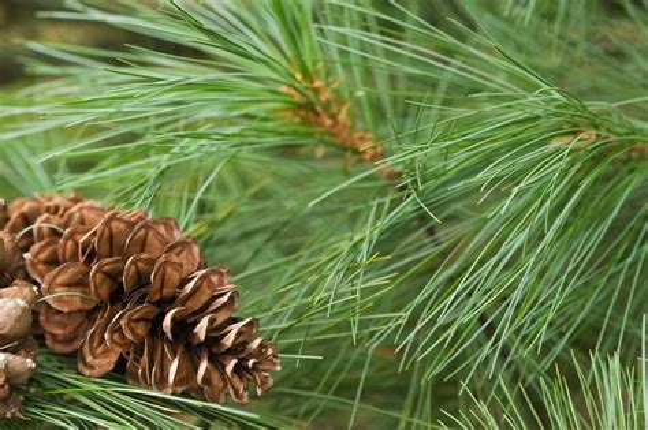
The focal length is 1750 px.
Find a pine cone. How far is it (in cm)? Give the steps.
Location: (141, 303)
Endpoints: (10, 216), (270, 385)
Span in the image = √((270 − 10)² + (385 − 216)²) = 310 px
Actual span ≈ 11.5 cm
Depth = focal length × actual span / span in the image = 1750 × 11.5 / 310 = 64.9 cm
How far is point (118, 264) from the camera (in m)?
0.649
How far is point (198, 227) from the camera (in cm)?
76.0
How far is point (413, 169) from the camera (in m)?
0.708
